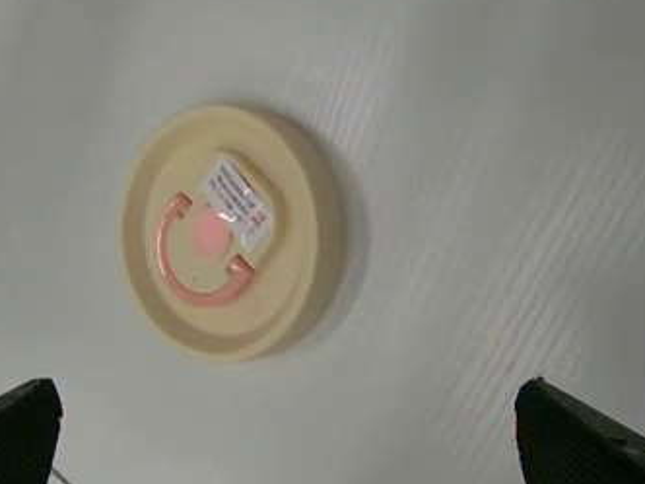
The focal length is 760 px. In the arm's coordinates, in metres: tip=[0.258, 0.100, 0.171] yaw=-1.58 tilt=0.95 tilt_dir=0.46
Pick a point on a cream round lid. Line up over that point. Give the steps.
Cream round lid: at (234, 210)
Going straight down, the gripper lands at: (512, 324)
Offset right in the picture ≈ -0.116 m
Offset up in the picture ≈ 0.043 m
Picture right, in the arm's axes = (cos(yaw), sin(yaw)) = (cos(-1.58), sin(-1.58)) = (-0.009, -1.000)
Picture up, in the arm's axes = (-sin(yaw), cos(yaw)) = (1.000, -0.009)
Move = offset right * picture right + offset up * picture up = -0.116 * (-0.009, -1.000) + 0.043 * (1.000, -0.009) = (0.044, 0.116) m
Target = tip + move = (0.258, 0.100) + (0.044, 0.116) = (0.302, 0.216) m
Length of the move = sqrt(0.044^2 + 0.116^2) = 0.124 m
Lined up before the move (within 0.02 m)? 0.124 >= 0.02, so no
